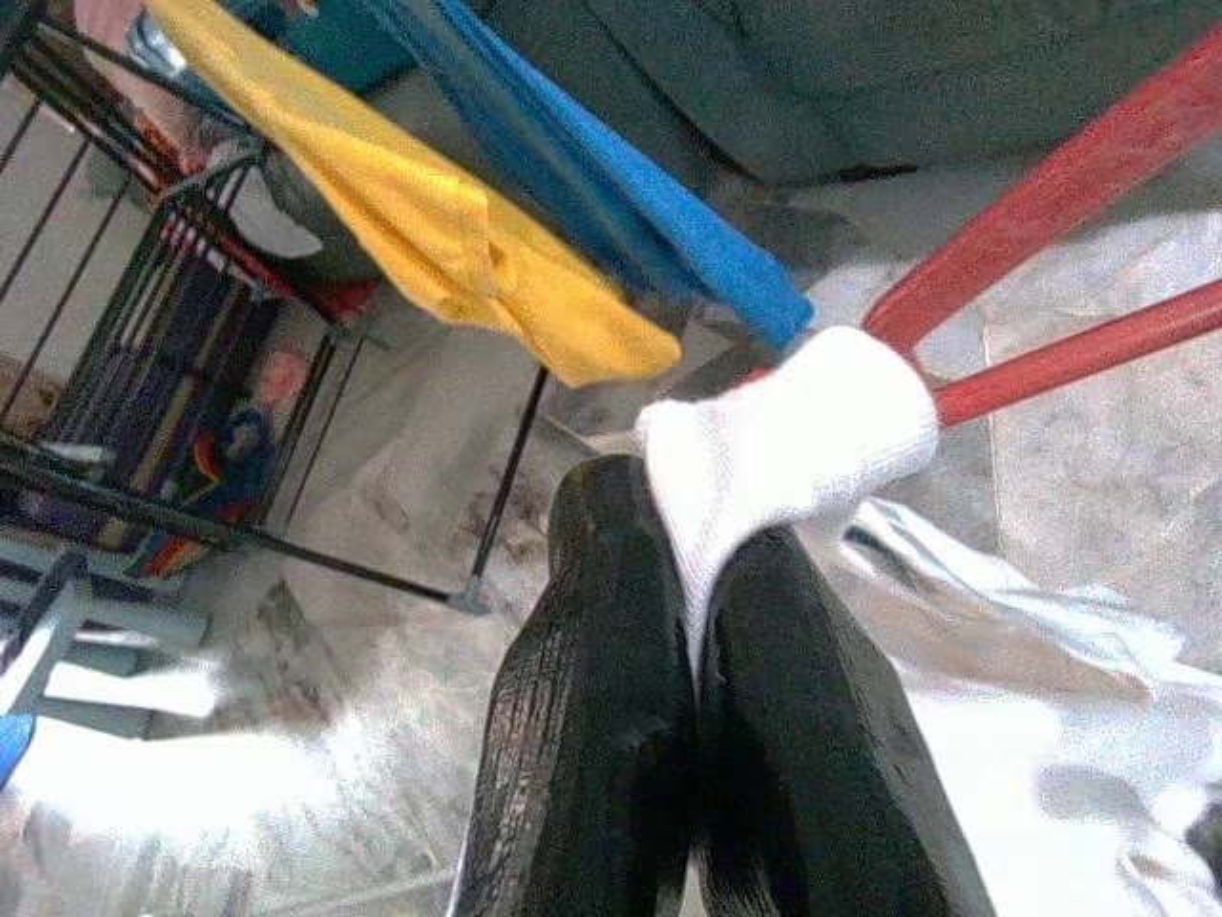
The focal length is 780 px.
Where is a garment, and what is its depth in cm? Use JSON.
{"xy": [455, 247], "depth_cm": 52.3}
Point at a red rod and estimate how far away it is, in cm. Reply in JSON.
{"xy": [1173, 109], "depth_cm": 9.4}
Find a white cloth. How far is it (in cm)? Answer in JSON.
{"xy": [791, 447], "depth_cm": 7.8}
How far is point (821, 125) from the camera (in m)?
0.885
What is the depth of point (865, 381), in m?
0.084
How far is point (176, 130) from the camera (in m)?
1.318
